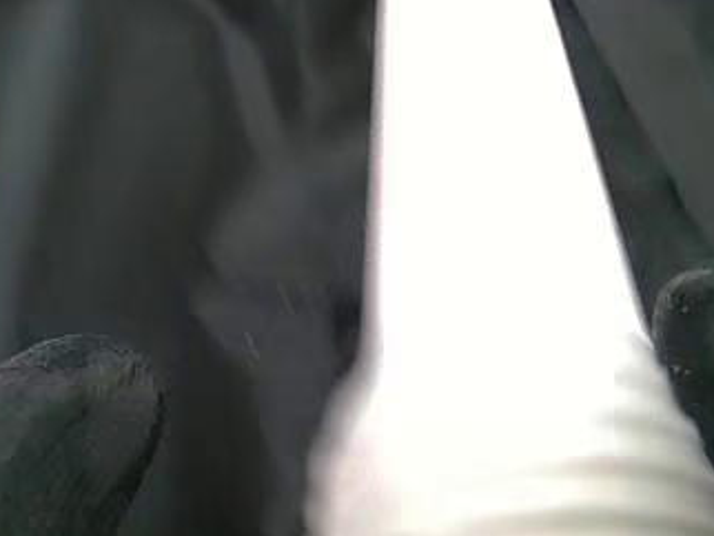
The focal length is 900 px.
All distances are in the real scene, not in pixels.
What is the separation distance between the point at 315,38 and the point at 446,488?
0.149m

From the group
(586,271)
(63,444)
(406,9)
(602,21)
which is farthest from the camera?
(602,21)

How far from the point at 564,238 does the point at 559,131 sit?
0.026m

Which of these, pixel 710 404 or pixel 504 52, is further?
pixel 504 52

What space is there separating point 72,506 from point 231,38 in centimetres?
15.8

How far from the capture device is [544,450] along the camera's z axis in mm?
83

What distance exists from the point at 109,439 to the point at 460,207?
54mm

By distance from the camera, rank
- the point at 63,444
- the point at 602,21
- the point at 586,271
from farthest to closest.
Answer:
1. the point at 602,21
2. the point at 586,271
3. the point at 63,444

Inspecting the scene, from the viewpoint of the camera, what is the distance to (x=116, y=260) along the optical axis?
16.4 cm

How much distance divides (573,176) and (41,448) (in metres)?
0.078

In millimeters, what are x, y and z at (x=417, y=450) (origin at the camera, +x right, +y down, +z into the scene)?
(6, 18, 87)

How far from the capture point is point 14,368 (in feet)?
0.270

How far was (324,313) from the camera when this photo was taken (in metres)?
0.151

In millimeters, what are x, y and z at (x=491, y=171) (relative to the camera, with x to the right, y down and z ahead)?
(18, -13, 119)

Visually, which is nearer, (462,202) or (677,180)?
(462,202)

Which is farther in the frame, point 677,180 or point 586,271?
point 677,180

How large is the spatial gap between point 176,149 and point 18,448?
124 mm

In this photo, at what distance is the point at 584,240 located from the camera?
0.110 metres

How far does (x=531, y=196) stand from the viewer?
115mm

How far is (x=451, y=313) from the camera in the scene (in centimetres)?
10.0

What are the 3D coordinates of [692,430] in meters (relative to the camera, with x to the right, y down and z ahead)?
(0.034, 0.016, 0.091)

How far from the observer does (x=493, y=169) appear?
0.120 m

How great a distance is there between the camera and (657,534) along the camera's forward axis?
7.8 cm
